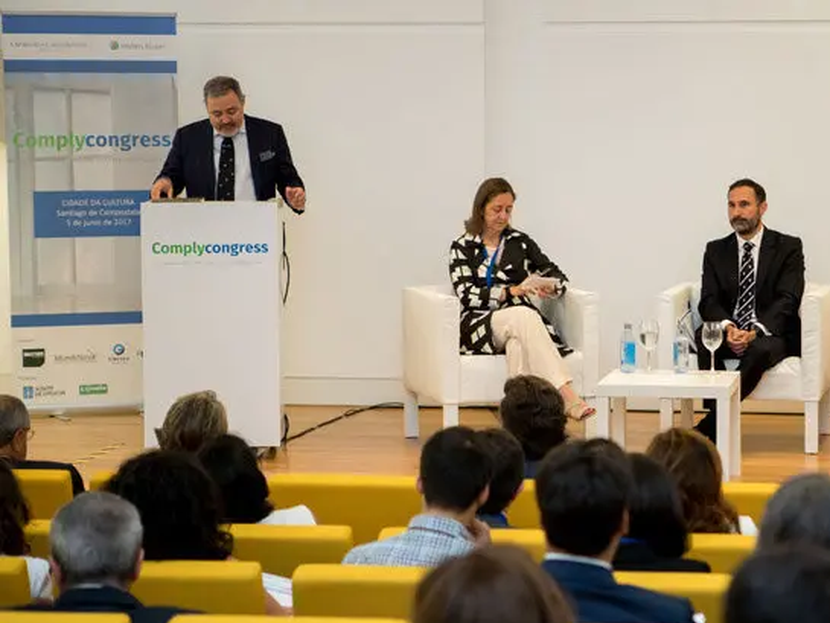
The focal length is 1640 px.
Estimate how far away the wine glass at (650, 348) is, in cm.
737.9
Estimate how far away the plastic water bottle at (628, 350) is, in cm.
749.6
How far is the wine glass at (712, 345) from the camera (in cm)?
732.8
